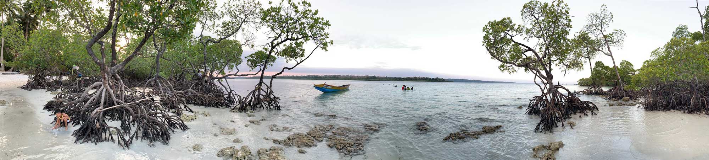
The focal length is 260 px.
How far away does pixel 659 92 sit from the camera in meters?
12.9

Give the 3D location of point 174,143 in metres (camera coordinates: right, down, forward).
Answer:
(-4.37, 1.53, 6.23)

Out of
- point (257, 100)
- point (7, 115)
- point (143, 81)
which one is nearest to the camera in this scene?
point (7, 115)

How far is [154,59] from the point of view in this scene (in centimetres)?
2078

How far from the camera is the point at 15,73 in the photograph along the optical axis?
30.6 meters

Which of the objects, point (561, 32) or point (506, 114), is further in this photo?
point (506, 114)

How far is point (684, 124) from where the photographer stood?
9.38 meters

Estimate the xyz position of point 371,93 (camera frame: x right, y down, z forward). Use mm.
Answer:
(2326, 1798, 34781)

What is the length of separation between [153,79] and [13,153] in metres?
7.57

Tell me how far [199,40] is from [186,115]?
7.67 metres

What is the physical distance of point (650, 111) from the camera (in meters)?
12.7

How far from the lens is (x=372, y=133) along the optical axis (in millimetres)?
9555

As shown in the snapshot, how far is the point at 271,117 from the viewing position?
37.9ft

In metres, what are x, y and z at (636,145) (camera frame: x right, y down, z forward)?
(7.96, 1.86, 7.26)

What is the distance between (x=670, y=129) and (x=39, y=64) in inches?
1270

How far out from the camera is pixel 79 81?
555 inches

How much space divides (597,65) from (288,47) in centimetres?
4732

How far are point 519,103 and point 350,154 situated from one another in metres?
20.9

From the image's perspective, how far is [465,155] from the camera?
729 cm

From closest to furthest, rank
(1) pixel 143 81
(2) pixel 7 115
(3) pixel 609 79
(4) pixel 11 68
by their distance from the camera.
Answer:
(2) pixel 7 115
(1) pixel 143 81
(4) pixel 11 68
(3) pixel 609 79

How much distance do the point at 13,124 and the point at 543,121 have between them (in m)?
15.9

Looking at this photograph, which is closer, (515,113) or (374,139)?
(374,139)

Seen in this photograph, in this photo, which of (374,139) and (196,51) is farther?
(196,51)
